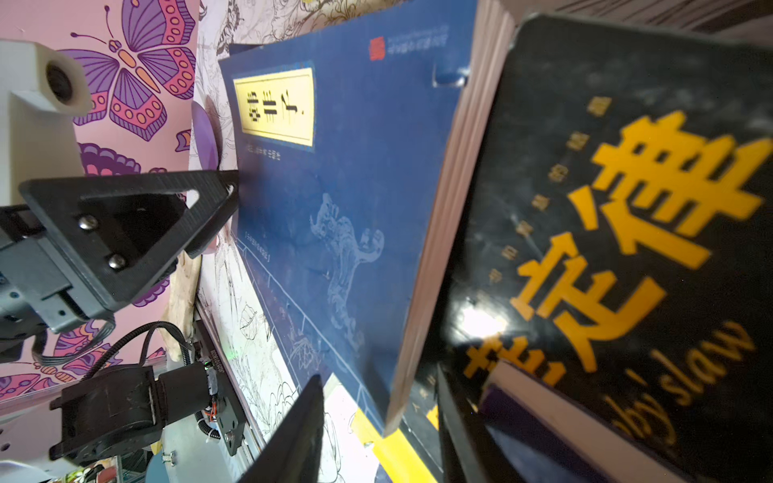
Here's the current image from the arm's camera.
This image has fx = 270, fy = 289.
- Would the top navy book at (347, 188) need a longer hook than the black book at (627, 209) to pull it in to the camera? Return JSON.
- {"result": "yes"}
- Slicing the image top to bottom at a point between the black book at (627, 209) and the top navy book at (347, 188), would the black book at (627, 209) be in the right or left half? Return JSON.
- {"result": "right"}
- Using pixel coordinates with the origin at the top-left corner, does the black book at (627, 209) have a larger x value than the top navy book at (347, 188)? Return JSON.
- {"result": "yes"}
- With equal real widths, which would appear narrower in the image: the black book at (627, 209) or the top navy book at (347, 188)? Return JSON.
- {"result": "the top navy book"}
